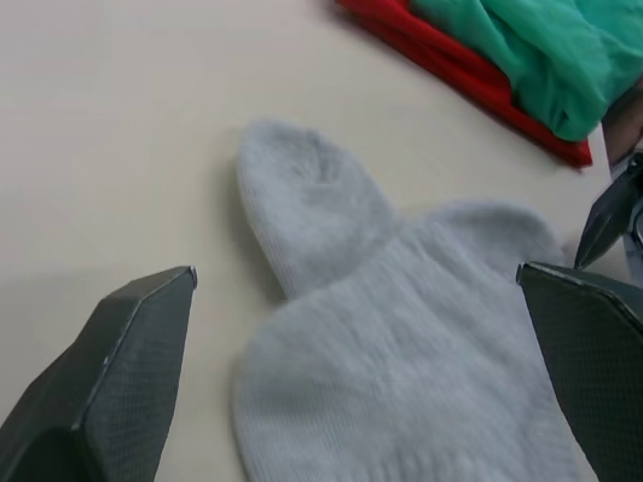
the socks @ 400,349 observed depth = 14.0cm
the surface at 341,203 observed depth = 19.0cm
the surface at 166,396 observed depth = 8.0cm
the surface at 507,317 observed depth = 17.3cm
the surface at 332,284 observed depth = 15.7cm
